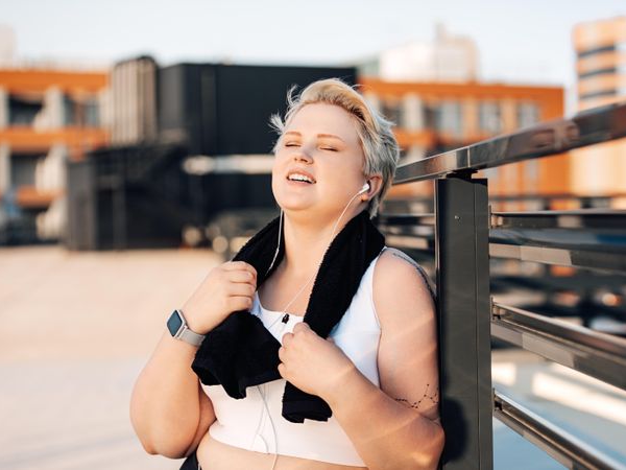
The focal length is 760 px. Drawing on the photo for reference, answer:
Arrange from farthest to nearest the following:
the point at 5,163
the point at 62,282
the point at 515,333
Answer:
the point at 5,163 > the point at 62,282 > the point at 515,333

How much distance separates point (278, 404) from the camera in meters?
1.60

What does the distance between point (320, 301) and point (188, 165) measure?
2445 centimetres

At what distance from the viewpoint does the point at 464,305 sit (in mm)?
1511

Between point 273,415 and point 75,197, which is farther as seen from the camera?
point 75,197

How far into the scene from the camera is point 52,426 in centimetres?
380

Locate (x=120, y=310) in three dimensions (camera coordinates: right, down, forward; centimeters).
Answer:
(-241, 95, 951)

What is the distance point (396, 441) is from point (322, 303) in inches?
12.4

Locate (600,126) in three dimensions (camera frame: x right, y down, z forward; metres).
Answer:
(0.34, -0.13, 0.90)

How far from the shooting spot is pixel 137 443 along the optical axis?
11.6ft

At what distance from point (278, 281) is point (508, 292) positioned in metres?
6.09

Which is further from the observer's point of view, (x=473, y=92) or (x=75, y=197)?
(x=473, y=92)

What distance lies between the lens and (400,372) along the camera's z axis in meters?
1.52

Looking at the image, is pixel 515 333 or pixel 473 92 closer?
pixel 515 333

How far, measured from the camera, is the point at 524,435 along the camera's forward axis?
1431 millimetres

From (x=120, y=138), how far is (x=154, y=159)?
3.73 meters

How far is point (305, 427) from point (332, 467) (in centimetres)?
10

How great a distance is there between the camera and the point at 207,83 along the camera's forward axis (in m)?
25.9

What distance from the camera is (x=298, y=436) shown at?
5.19 feet

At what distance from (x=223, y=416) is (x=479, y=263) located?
66cm

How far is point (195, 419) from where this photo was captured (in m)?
1.75

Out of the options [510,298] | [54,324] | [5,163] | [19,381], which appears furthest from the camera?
[5,163]

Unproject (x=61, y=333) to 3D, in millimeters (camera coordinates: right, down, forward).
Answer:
(-2528, 989, 7619)
